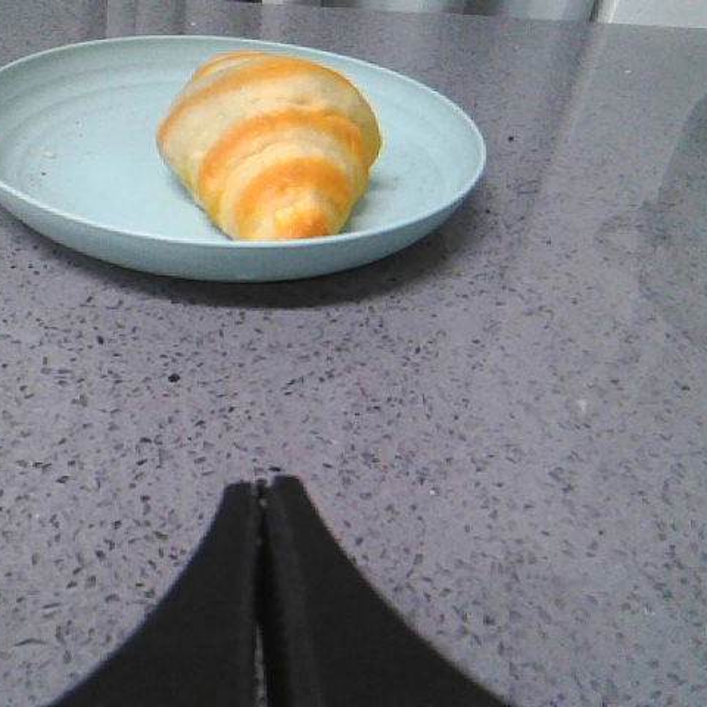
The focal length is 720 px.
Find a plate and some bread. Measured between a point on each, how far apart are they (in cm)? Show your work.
Plate: at (55, 128), depth ≈ 31.8 cm
Bread: at (268, 136), depth ≈ 24.5 cm
Gap in the image plane ≈ 9.7 cm
Depth gap = 31.8 - 24.5 = 7.3 cm
Straight-line distance = sqrt(gap in the image plane^2 + depth gap^2) = sqrt(9.7^2 + 7.3^2) = 12.1 cm
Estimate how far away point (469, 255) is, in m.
0.273
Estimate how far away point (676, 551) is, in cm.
17.5
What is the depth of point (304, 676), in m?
0.065
